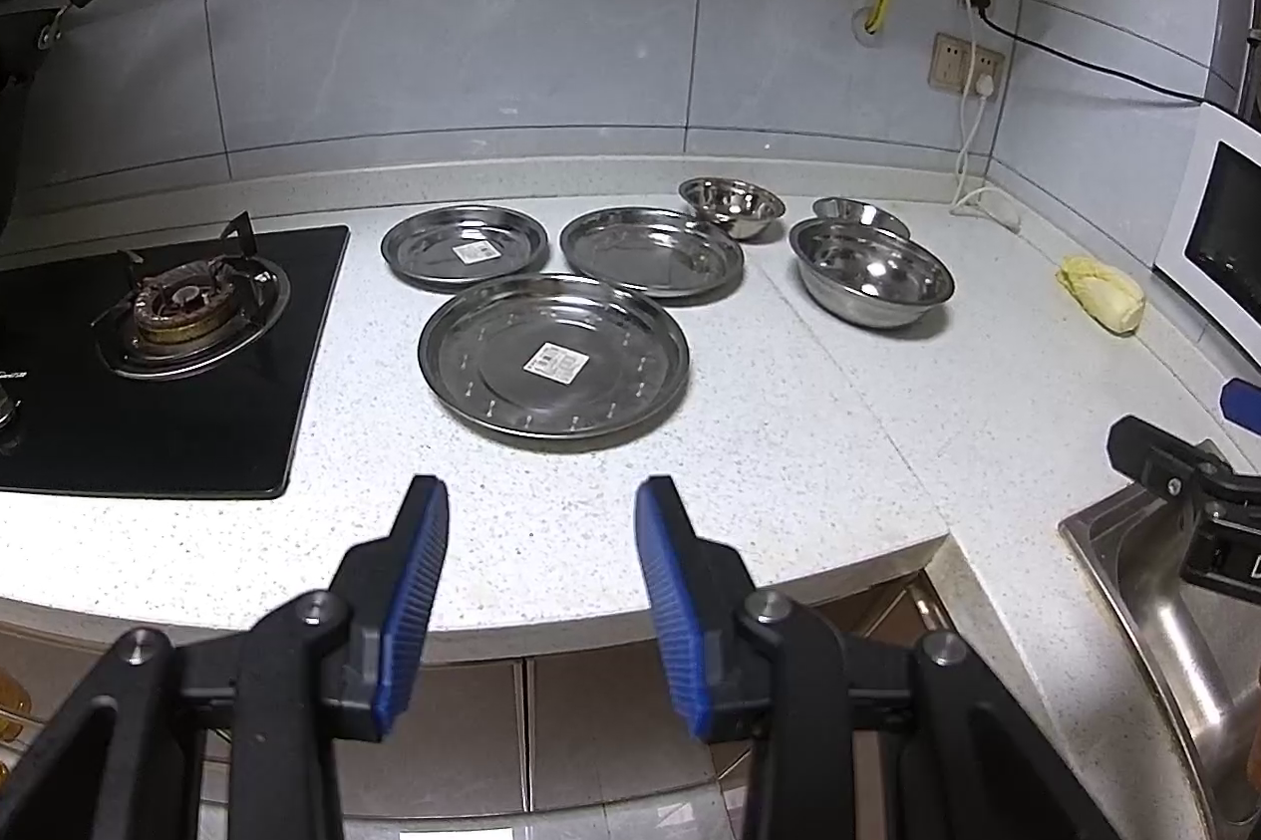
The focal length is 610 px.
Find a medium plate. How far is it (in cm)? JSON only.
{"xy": [564, 363], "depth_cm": 48.6}
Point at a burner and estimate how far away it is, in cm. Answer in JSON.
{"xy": [188, 318], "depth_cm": 47.9}
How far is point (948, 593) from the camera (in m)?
0.325
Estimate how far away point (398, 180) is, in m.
0.722
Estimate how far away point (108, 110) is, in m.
0.606
